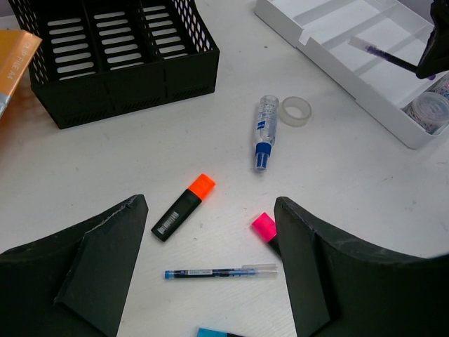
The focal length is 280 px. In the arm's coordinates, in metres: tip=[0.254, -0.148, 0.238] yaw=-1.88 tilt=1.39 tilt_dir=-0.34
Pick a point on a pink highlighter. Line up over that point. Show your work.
Pink highlighter: at (264, 225)
Where the gripper would land: (193, 269)
Gap right in the picture ≈ 0.090 m
Gap up in the picture ≈ 0.055 m
Picture right, in the arm's axes = (cos(yaw), sin(yaw)) = (cos(-1.88), sin(-1.88)) = (-0.304, -0.953)
Picture up, in the arm's axes = (-sin(yaw), cos(yaw)) = (0.953, -0.304)
Move = gap right × picture right + gap up × picture up = 0.090 × (-0.304, -0.953) + 0.055 × (0.953, -0.304) = (0.025, -0.102) m
Goal = tip + move = (0.254, -0.148) + (0.025, -0.102) = (0.279, -0.250) m
Length of the move = √(0.025² + (-0.102)²) = 0.105 m
Lined up before the move (within 0.02 m)? 0.105 ≥ 0.02, so no
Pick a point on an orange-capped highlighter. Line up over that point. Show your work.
Orange-capped highlighter: at (191, 199)
Where the gripper would land: (193, 269)
Gap right in the picture ≈ -0.007 m
Gap up in the picture ≈ 0.086 m
Picture right, in the arm's axes = (cos(yaw), sin(yaw)) = (cos(-1.88), sin(-1.88)) = (-0.304, -0.953)
Picture up, in the arm's axes = (-sin(yaw), cos(yaw)) = (0.953, -0.304)
Move = gap right × picture right + gap up × picture up = -0.007 × (-0.304, -0.953) + 0.086 × (0.953, -0.304) = (0.084, -0.019) m
Goal = tip + move = (0.254, -0.148) + (0.084, -0.019) = (0.338, -0.167) m
Length of the move = √(0.084² + (-0.019)²) = 0.086 m
Lined up before the move (within 0.02 m)? 0.086 ≥ 0.02, so no
